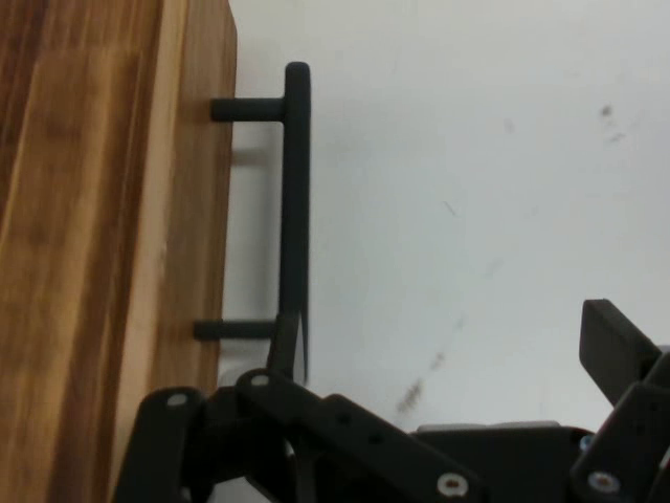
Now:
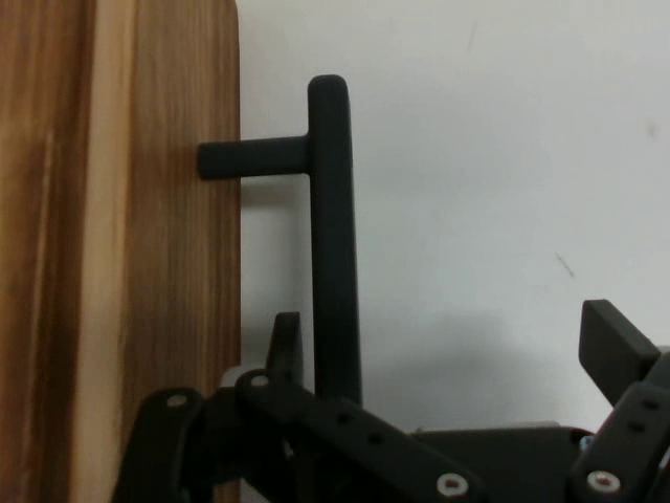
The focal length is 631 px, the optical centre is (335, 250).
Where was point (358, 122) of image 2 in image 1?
[316, 111]
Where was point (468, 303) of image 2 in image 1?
[383, 228]
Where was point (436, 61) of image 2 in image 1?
[370, 77]
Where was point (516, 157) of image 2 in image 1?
[420, 139]
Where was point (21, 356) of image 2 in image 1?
[118, 165]
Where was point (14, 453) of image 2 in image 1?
[112, 211]
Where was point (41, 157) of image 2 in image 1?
[134, 67]
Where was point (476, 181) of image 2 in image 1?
[393, 153]
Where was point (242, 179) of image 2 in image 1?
[231, 143]
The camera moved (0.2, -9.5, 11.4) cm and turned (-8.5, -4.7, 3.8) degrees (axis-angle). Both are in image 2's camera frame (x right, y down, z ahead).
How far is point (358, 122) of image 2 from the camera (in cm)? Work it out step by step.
Match in image 1: (316, 111)
Lens distortion: small
Corrected for the turn = (316, 111) rotated by (8.5, 4.7, -3.8) degrees = (355, 9)
Shift in y = 9 - 122 = -113 px
Pixels from centre = 9 - 250 = -241 px
Depth = (focal length × move down - pixels from centre × move ahead) / shift = (631 × (-9.5) - (-241) × 11.4) / (-113) = (-5994.5 - (-2747.4)) / (-113) = -3247.1 / (-113) = 28.7 cm
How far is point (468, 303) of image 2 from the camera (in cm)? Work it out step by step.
Match in image 1: (383, 228)
Lens distortion: small
Corrected for the turn = (383, 228) rotated by (8.5, 4.7, -3.8) degrees = (432, 127)
Shift in y = 127 - 303 = -176 px
Pixels from centre = 127 - 250 = -123 px
Depth = (focal length × move down - pixels from centre × move ahead) / shift = (631 × (-9.5) - (-123) × 11.4) / (-176) = (-5994.5 - (-1402.2)) / (-176) = -4592.3 / (-176) = 26.1 cm
